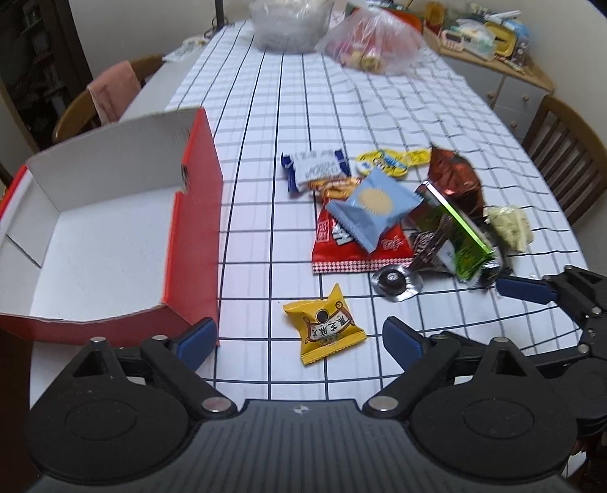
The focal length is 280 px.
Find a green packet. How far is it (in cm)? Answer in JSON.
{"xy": [462, 234], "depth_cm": 24.6}
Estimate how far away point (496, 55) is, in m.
0.671
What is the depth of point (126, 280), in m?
0.260
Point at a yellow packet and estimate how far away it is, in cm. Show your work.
Pixel: (323, 328)
Edge pixels: (314, 300), (336, 353)
Span in pixels = sqrt((336 - 314)^2 + (353 - 300)^2) = 57 px
True span: about 4.7 cm
Depth = focal length * true span / span in pixels = 280 * 4.7 / 57 = 23.1 cm
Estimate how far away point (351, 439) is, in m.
0.048
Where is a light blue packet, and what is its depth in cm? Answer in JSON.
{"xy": [373, 208], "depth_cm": 25.0}
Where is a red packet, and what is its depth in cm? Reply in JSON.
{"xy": [341, 250], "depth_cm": 26.3}
